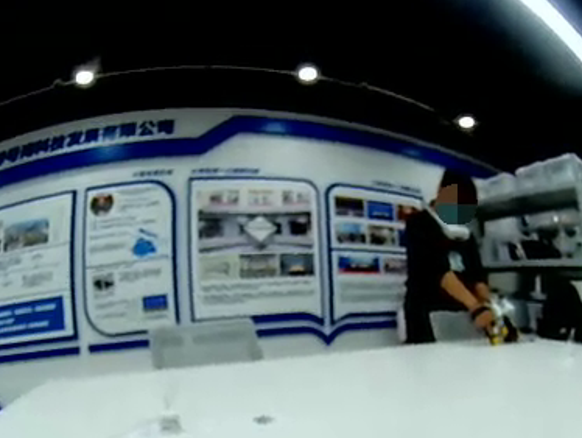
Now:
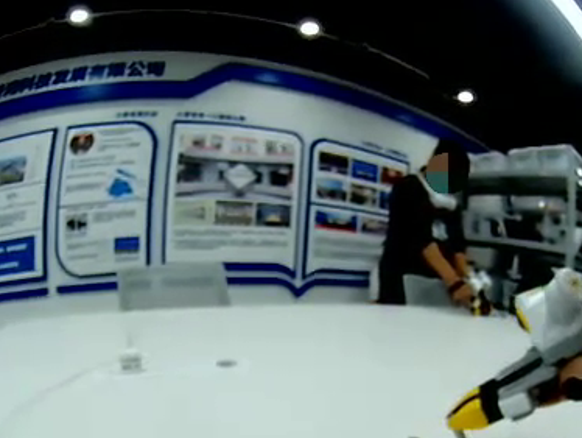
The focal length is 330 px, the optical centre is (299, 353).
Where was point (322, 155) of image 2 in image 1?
[338, 199]
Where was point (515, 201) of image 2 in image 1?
[530, 221]
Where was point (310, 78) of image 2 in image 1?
[316, 124]
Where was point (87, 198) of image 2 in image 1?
[113, 258]
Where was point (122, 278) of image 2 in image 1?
[153, 336]
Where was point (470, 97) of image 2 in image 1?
[472, 122]
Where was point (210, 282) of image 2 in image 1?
[241, 337]
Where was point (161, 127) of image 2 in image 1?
[177, 184]
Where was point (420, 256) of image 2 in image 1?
[441, 288]
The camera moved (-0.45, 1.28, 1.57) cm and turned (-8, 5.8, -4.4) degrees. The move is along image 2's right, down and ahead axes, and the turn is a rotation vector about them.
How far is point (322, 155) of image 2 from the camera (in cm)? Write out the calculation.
Same point in image 1: (338, 199)
Lens distortion: too large to triangulate
Depth by eye ~ 218.8 cm
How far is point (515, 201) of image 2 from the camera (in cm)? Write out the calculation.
Same point in image 1: (530, 221)
Lens distortion: too large to triangulate
Depth by eye ~ 279.7 cm
